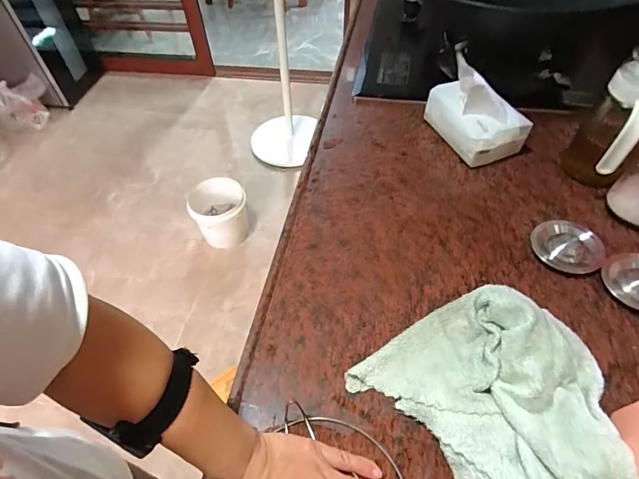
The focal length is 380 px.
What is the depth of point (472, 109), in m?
0.55
